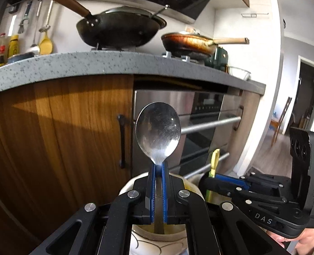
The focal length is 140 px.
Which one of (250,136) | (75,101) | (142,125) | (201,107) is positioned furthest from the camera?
(250,136)

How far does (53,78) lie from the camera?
0.589 feet

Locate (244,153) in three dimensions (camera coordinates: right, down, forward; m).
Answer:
(0.779, 0.221, 1.050)

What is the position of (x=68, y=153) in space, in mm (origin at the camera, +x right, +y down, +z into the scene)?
(-204, 57, 271)

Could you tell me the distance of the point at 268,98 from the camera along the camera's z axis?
2.660ft

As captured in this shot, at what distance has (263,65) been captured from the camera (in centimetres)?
77.4

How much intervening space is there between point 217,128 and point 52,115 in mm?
625

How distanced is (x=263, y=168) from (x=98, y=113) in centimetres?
170.6

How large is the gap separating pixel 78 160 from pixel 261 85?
120.9cm

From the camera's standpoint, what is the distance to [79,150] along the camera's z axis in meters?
0.284

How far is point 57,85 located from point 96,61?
0.088 m

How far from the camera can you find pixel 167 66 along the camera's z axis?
29.6 cm

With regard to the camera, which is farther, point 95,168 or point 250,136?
point 250,136

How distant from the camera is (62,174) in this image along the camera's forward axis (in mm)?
276

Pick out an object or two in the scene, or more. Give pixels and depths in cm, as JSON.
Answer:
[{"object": "black wok", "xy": [120, 30], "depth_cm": 37.6}]

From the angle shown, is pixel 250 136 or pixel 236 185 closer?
pixel 236 185

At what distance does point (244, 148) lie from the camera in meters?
1.049

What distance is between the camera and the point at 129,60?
0.245 metres
